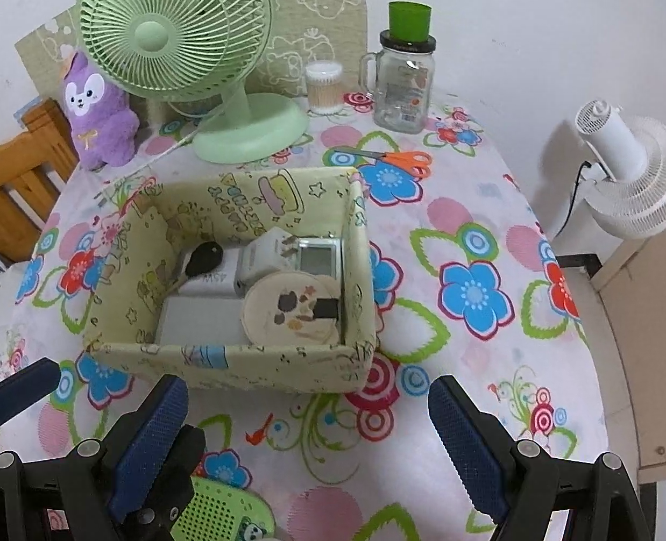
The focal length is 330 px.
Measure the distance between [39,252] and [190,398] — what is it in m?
0.365

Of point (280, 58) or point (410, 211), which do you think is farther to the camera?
point (280, 58)

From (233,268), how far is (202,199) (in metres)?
0.067

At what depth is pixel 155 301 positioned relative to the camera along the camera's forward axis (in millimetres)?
271

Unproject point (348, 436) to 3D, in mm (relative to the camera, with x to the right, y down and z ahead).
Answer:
(14, 130, 237)

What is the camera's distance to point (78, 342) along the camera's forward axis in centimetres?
28.2

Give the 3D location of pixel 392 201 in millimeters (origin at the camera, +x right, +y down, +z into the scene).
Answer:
(68, -79, 368)

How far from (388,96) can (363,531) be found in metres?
0.478

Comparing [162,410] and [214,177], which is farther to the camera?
[214,177]

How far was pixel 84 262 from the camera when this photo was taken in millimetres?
343

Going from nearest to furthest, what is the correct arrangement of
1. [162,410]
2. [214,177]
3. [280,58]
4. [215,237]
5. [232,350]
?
[162,410] < [232,350] < [214,177] < [215,237] < [280,58]

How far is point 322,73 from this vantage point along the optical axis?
417 millimetres

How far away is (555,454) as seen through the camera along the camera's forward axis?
0.699 feet

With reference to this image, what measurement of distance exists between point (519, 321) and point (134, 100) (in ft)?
2.182

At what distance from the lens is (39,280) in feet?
1.084

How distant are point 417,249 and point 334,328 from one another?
13.7 cm

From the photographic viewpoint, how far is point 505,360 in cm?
26.5

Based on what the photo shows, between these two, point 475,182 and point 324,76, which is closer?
point 475,182

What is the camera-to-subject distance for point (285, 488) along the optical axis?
21.5 centimetres

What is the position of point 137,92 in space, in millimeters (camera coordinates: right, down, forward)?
(-221, -213, 296)

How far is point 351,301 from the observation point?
0.717 ft

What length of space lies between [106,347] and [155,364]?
36mm

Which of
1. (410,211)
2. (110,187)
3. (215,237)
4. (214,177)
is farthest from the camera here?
(110,187)
